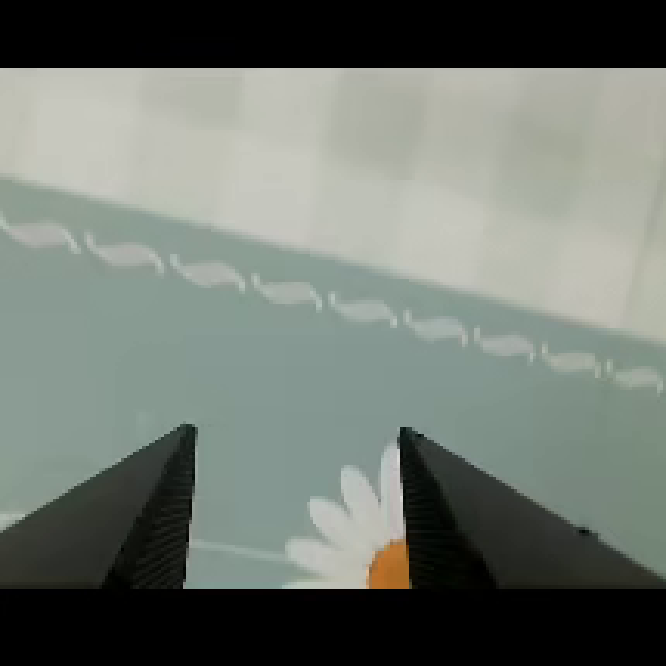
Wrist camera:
Question: Which one is closer to the lens, the spot at pixel <543, 429> or the spot at pixel <29, 221>, in this image?
A) the spot at pixel <29, 221>
B) the spot at pixel <543, 429>
Answer: A

Question: Tell me the distance between the spot at pixel <484, 236> and the spot at pixel <543, 429>.
A) 7.6 inches
B) 3.8 inches
C) 5.4 inches
Answer: B

Question: Need depth of the spot at pixel <484, 236> from the camera.
A) 13.4 inches
B) 5.0 inches
C) 8.2 inches
D) 21.8 inches
Answer: A

Question: Give the depth of the spot at pixel <484, 295> relative to the camera.
A) 21.0 inches
B) 13.5 inches
Answer: B

Question: Does the gap between the lens and the spot at pixel <10, 128> exceed 21 inches?
A) No
B) Yes
Answer: A

Question: I want to know how far the spot at pixel <224, 156> is from the camera.
A) 12.3 inches
B) 7.1 inches
Answer: A

